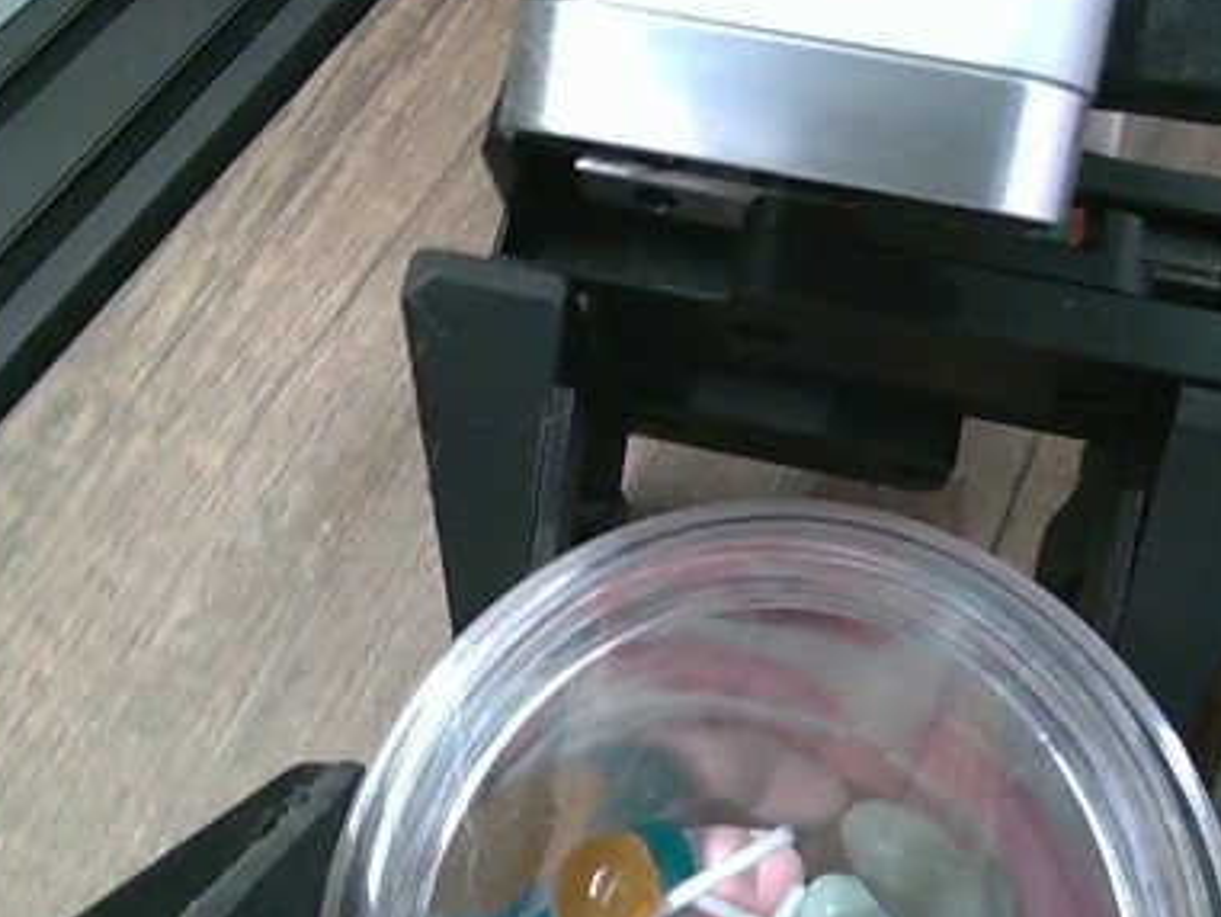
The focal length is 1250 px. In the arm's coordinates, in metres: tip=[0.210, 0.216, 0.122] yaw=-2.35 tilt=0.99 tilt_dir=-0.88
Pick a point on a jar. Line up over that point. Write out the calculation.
Jar: at (834, 684)
Going straight down, the gripper lands at: (753, 887)
Gap right in the image ≈ 0.005 m
Gap up in the image ≈ 0.013 m
Image right, in the arm's axes = (cos(yaw), sin(yaw)) = (cos(-2.35), sin(-2.35)) = (-0.703, -0.711)
Image up, in the arm's axes = (-sin(yaw), cos(yaw)) = (0.711, -0.703)
Move = gap right × image right + gap up × image up = 0.005 × (-0.703, -0.711) + 0.013 × (0.711, -0.703) = (0.006, -0.013) m
Target = tip + move = (0.210, 0.216) + (0.006, -0.013) = (0.216, 0.203) m
Length of the move = √(0.006² + (-0.013)²) = 0.014 m
Already lined up (within 0.02 m)? 0.014 < 0.02, so yes
